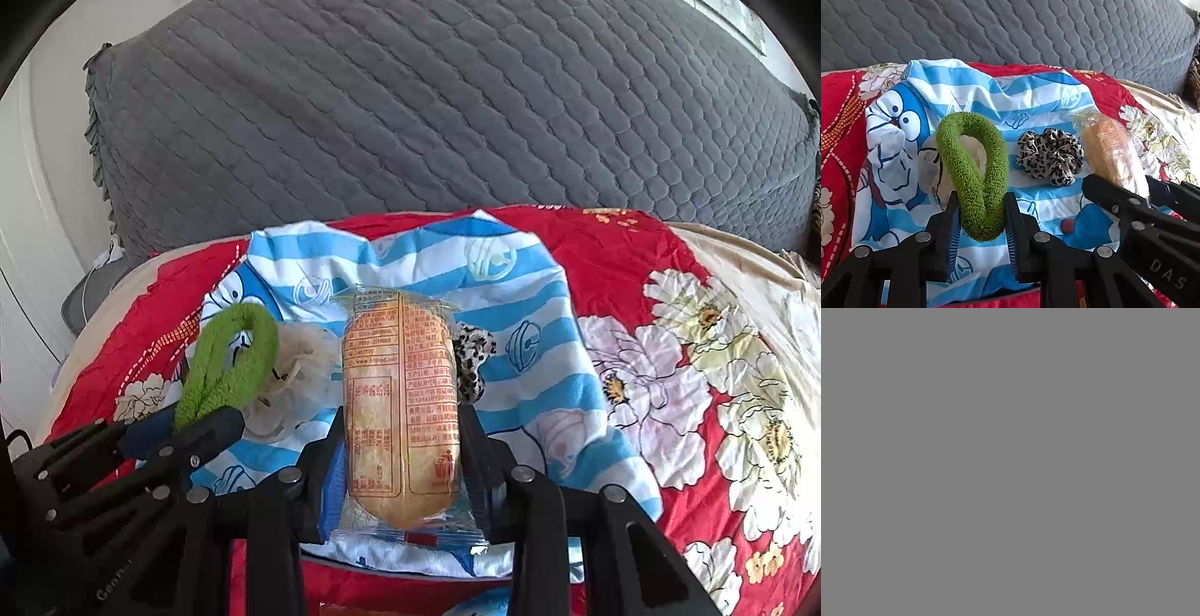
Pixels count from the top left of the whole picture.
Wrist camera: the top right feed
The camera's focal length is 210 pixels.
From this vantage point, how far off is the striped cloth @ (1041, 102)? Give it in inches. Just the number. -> 10.0
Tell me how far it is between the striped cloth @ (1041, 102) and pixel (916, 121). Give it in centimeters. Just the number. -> 15.4
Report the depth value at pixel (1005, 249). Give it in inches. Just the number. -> 6.9
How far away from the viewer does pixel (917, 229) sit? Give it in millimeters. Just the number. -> 157
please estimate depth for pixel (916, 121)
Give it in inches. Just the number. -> 8.2
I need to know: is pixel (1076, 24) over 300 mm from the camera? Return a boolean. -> True
